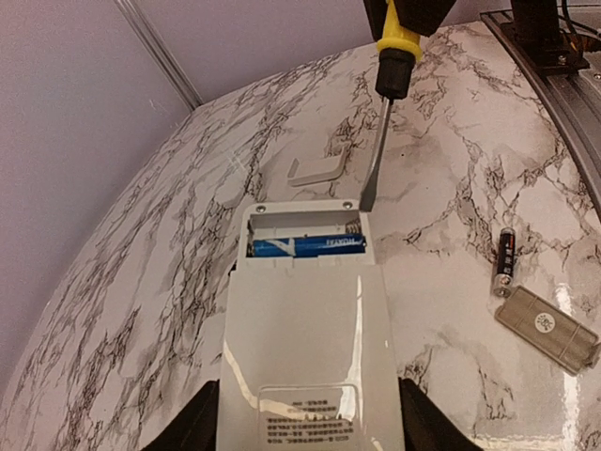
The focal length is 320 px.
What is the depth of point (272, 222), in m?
0.133
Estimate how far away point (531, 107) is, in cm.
22.8
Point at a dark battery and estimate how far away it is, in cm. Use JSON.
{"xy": [505, 257], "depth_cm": 15.1}
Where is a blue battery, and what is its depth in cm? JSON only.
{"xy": [351, 243], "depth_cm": 11.9}
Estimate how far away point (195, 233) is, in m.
0.328
